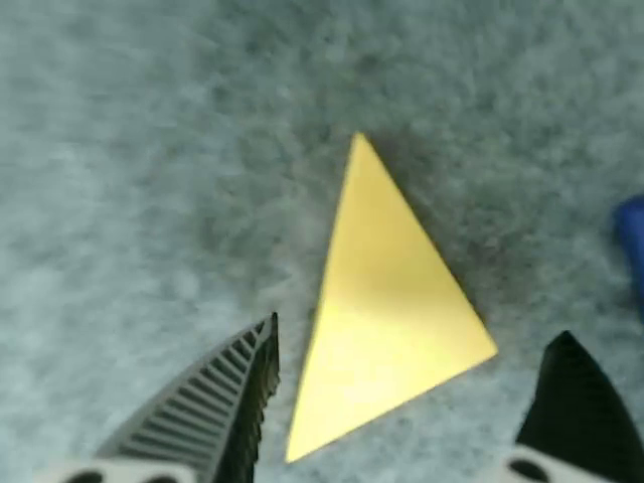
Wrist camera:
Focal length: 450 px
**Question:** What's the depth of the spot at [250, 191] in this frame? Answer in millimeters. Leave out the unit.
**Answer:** 123

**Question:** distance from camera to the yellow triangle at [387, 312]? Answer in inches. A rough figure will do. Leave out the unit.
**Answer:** 5

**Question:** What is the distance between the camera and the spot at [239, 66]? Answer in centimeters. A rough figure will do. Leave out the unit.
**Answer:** 11

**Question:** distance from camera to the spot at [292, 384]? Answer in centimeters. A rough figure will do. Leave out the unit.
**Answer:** 14

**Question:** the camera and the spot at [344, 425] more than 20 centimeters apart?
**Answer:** No

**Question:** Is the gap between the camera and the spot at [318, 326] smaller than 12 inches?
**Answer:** Yes

